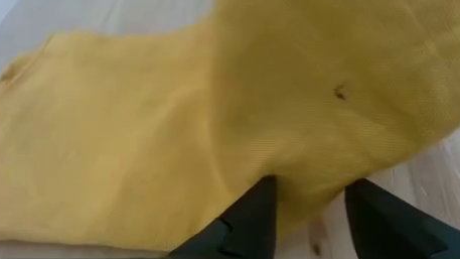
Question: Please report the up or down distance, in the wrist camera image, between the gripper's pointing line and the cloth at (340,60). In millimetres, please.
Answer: 43 millimeters up

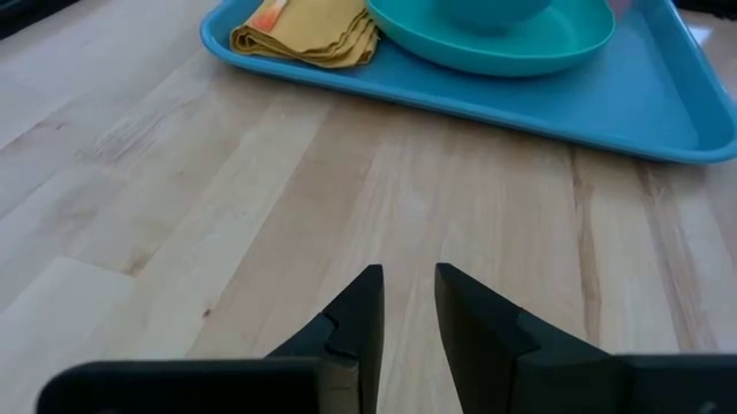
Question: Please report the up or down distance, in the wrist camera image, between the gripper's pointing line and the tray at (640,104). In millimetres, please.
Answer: 33 millimeters up

